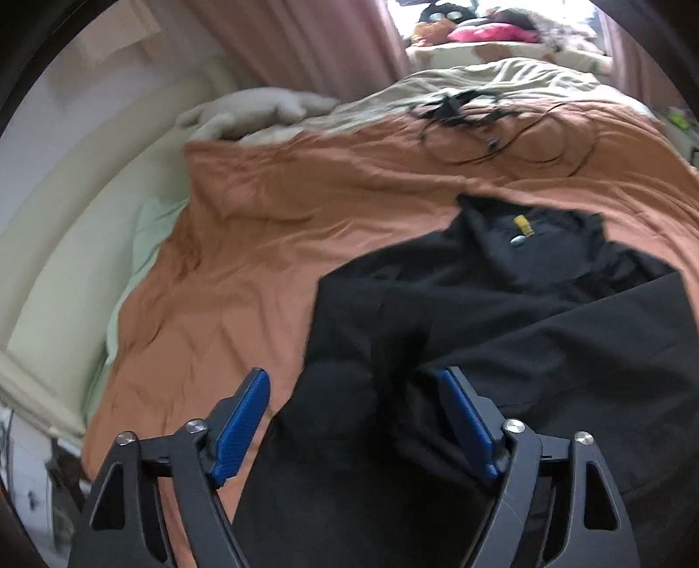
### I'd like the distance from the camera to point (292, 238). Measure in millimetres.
507 millimetres

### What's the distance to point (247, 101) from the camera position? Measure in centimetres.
66.6 centimetres

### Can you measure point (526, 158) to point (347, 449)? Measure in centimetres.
54.4 centimetres

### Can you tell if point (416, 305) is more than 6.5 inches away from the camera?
yes

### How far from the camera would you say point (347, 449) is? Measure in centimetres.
23.3 centimetres

